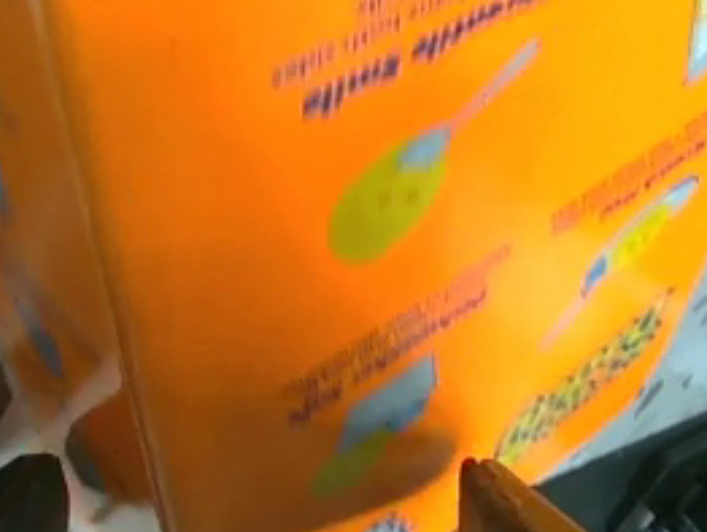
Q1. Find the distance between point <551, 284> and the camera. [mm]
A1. 131 millimetres

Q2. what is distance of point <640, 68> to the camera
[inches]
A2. 4.2 inches

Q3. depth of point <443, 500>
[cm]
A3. 15.8 centimetres

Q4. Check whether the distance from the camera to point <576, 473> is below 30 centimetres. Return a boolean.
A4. False

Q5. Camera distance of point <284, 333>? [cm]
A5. 9.4 centimetres

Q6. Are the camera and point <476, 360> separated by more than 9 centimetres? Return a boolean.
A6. True

